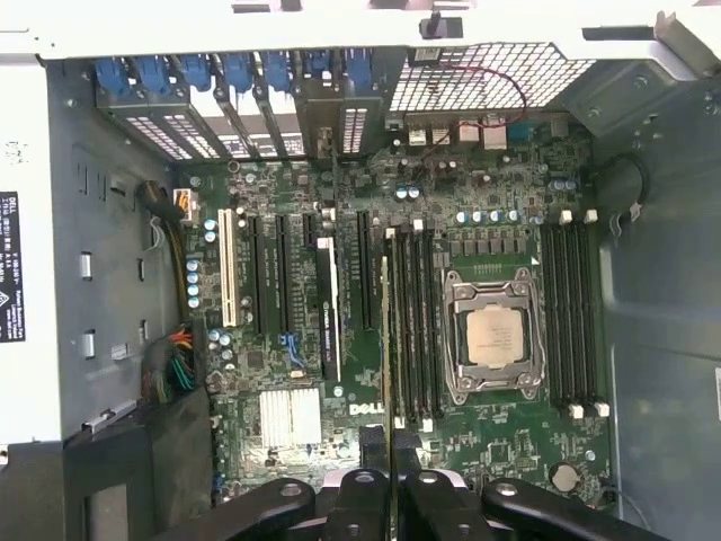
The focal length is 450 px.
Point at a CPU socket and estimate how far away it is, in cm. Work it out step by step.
Location: (491, 326)
Edges: (490, 282), (496, 389)
Size in pixels = sqrt((496 - 490)^2 + (389 - 282)^2) = 107 px
True size: about 8.2 cm
Depth = focal length * true size / size in pixels = 450 * 8.2 / 107 = 34.5 cm
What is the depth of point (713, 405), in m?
0.250
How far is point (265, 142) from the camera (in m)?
0.303
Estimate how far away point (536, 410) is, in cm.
34.8
